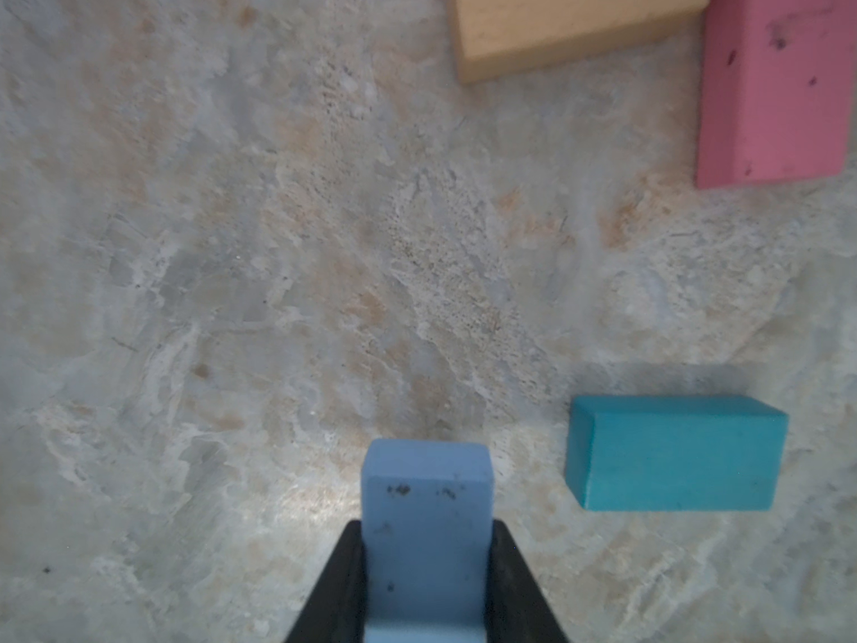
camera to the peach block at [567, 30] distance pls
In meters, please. Estimated at 0.092 m.
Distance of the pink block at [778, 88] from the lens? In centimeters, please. Looks like 9.6 cm.
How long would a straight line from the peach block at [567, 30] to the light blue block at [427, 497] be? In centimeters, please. approx 10.7 cm
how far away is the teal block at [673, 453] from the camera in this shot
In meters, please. About 0.112 m from the camera.
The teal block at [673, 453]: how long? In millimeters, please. 63 mm end to end.
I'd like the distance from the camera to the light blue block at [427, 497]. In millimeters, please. The light blue block at [427, 497] sits about 79 mm away.
